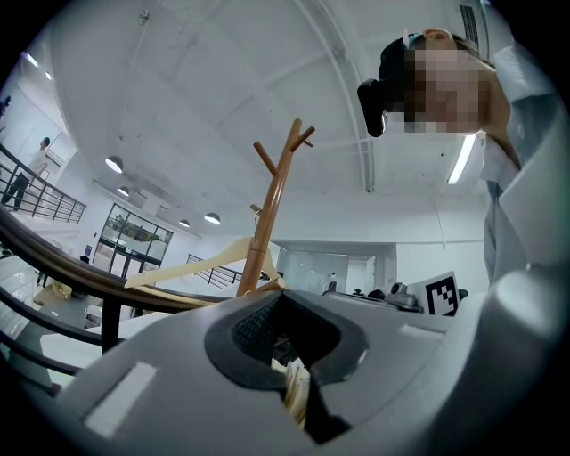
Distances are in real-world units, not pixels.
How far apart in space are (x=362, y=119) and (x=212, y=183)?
424.3 centimetres

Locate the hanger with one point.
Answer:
(191,268)

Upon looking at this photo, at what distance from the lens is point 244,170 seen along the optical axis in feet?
11.09

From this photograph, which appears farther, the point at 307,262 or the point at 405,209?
the point at 307,262

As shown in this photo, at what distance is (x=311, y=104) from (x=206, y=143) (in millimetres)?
2512

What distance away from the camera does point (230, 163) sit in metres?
3.21

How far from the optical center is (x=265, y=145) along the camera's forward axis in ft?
8.56

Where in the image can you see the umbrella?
(297, 393)

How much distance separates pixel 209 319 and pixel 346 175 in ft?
11.01

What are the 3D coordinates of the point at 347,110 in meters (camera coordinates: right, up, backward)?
(1.002, 1.782, -1.583)

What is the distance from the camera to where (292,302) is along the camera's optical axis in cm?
9.1

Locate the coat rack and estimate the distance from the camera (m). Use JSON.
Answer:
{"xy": [275, 202], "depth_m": 0.294}

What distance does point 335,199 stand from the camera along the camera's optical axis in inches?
129.14

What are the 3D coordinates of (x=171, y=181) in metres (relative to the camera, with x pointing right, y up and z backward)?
(-3.932, 1.579, -3.823)

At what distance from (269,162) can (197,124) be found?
3348 millimetres

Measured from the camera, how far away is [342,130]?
6.280ft

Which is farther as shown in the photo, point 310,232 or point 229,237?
point 229,237

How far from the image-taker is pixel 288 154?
347 millimetres

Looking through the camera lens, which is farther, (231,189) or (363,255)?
(231,189)

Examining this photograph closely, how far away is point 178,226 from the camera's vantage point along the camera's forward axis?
550.8 centimetres
